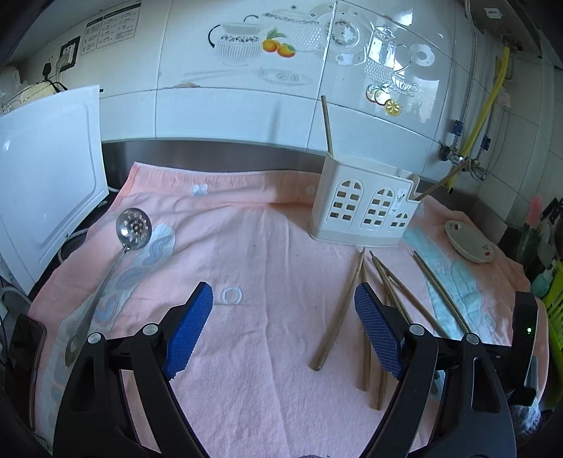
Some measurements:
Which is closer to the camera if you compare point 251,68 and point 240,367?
point 240,367
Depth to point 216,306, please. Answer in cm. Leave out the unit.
23.0
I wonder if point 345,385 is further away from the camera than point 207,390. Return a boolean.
true
